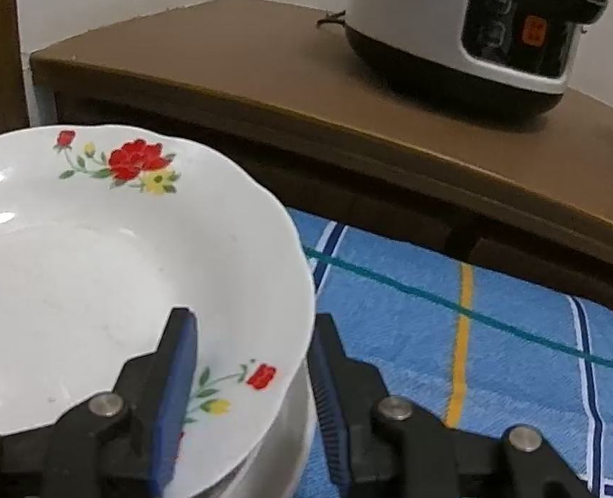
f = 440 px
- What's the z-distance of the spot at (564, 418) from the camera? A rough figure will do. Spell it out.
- seven inches
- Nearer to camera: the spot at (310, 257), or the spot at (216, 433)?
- the spot at (216, 433)
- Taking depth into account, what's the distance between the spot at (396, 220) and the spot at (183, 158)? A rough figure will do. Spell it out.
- six inches
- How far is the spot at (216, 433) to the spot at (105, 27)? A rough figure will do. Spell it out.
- sixteen inches
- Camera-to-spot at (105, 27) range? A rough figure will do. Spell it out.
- fourteen inches
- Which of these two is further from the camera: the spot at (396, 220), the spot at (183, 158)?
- the spot at (396, 220)
